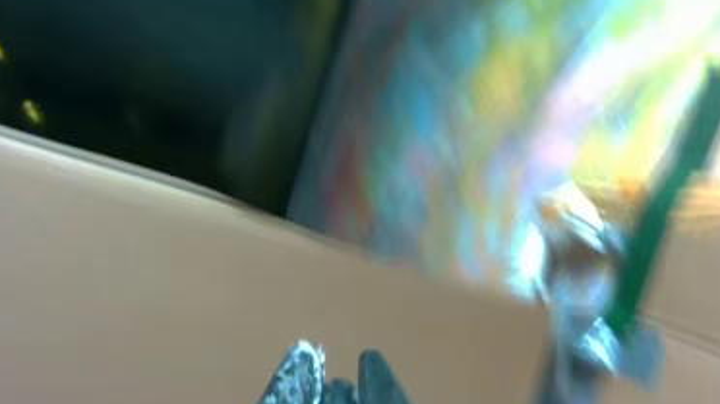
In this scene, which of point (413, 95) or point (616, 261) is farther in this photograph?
point (413, 95)

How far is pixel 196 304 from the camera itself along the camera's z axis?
0.523m

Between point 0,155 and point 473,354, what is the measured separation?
43.5 cm

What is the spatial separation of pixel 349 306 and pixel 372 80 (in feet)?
4.604

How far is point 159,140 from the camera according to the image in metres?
2.074

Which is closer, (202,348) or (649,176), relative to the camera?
(202,348)

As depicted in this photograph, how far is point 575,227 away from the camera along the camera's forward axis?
683mm

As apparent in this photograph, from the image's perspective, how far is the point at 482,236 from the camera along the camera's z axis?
0.973 m

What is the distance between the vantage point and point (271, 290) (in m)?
0.540

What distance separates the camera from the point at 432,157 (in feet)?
4.129

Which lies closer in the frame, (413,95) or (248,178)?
(413,95)

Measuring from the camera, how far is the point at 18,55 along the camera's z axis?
6.307ft

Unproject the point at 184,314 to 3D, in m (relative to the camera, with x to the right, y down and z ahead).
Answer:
(-0.144, 0.091, 0.521)

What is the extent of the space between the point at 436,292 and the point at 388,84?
1202 millimetres

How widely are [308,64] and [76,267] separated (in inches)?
69.10

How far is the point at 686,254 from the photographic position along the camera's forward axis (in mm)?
558

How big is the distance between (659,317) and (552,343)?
0.099 meters

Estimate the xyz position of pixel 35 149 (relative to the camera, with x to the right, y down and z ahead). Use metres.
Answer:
(-0.254, -0.041, 0.484)

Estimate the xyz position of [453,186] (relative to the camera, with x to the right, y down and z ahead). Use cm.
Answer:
(16.7, -3.0, 112.7)

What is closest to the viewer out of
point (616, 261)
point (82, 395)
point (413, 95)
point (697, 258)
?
point (82, 395)

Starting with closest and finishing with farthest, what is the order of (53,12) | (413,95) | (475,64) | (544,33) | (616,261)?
(616,261), (544,33), (475,64), (413,95), (53,12)

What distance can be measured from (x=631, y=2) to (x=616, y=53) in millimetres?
67

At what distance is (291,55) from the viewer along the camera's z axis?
2150 millimetres
